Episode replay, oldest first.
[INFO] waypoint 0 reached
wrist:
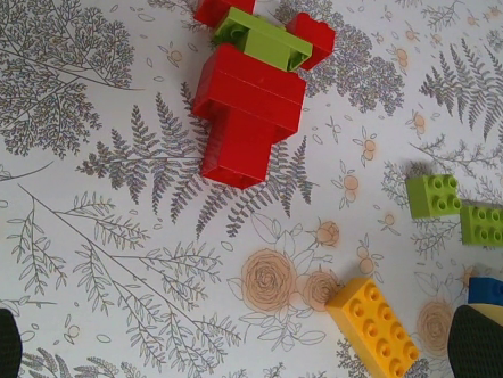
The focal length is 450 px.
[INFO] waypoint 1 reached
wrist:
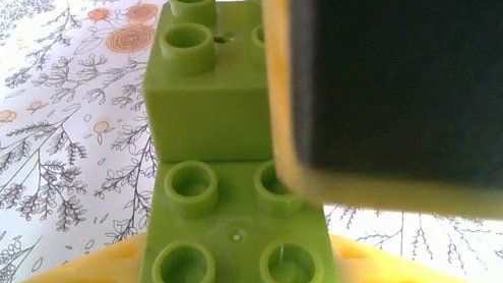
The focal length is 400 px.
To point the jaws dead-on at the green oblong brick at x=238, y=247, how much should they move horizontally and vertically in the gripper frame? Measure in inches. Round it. left 0 and up 1
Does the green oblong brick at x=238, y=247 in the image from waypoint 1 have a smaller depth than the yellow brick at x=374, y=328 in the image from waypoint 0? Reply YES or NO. YES.
